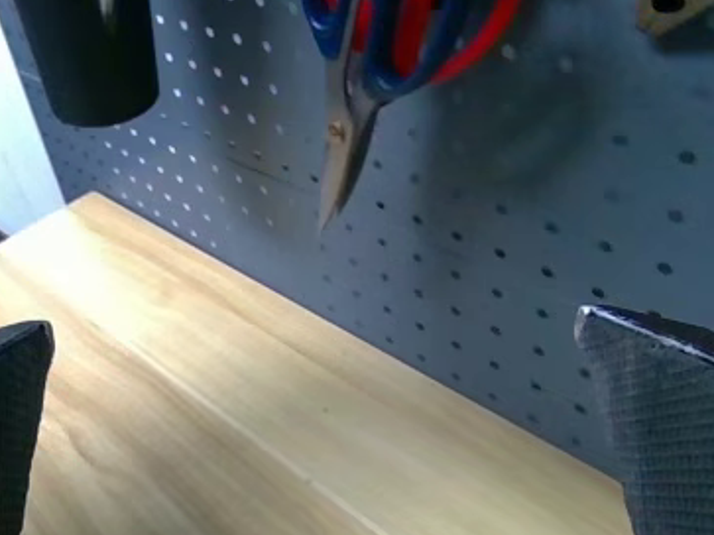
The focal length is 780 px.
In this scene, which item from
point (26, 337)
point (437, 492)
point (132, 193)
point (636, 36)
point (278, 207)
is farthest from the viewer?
point (132, 193)

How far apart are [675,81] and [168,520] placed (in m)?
0.32

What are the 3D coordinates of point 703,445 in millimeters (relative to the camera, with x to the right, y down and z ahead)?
(34, 18, 83)

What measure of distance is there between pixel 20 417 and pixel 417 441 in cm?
37.6

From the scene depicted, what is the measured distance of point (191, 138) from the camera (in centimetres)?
55.9

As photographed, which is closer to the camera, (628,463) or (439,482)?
(628,463)

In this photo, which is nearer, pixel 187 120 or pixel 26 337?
pixel 26 337

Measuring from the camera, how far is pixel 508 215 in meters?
0.39

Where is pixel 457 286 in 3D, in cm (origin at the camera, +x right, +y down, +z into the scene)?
(5.5, 1.0, 45.2)

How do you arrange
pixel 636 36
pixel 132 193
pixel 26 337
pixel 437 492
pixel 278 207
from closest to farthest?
pixel 26 337, pixel 636 36, pixel 437 492, pixel 278 207, pixel 132 193

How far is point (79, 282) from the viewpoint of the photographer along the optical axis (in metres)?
0.59

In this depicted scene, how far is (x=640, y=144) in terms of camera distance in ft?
1.05

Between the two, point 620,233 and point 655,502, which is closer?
point 655,502

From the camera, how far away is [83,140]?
69.1 centimetres

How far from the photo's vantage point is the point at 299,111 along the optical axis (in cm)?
45.5

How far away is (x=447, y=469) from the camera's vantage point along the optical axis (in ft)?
1.41

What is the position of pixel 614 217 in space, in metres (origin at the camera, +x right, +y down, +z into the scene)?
(0.107, -0.021, 0.347)

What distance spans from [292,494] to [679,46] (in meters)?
0.28

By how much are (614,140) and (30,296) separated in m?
0.44

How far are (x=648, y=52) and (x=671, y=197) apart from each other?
0.06 m

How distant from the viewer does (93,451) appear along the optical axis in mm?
453

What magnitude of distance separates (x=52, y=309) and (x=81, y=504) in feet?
0.62

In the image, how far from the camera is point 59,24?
366mm
